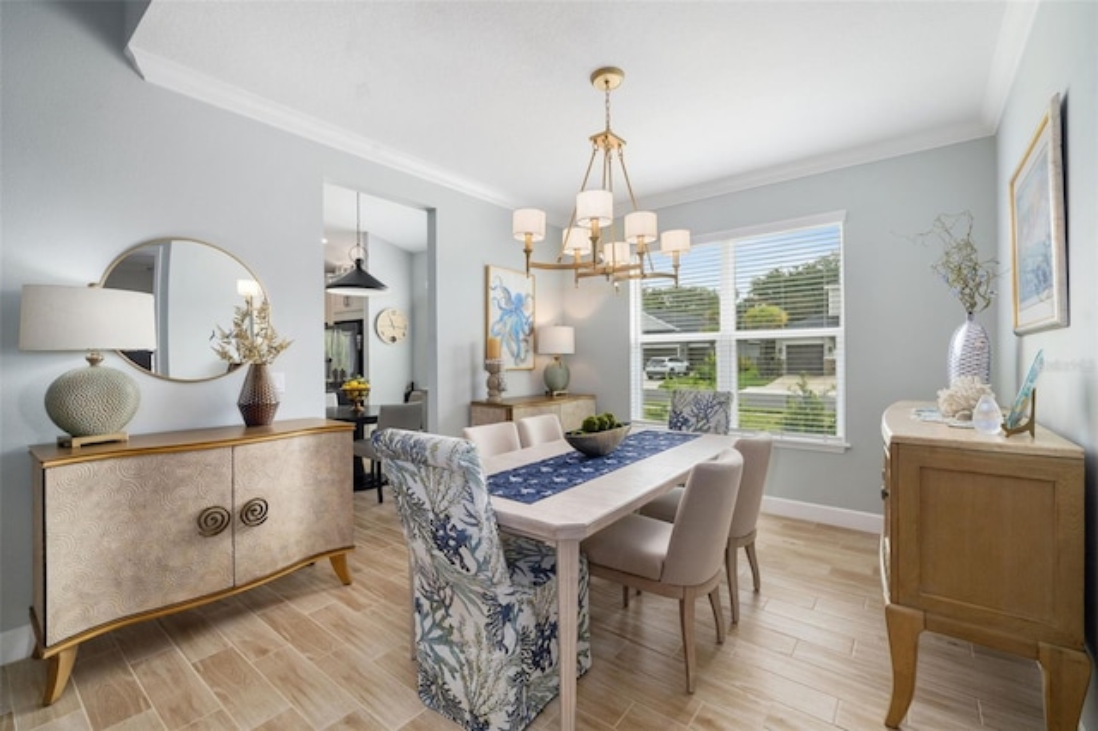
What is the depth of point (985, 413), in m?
1.580
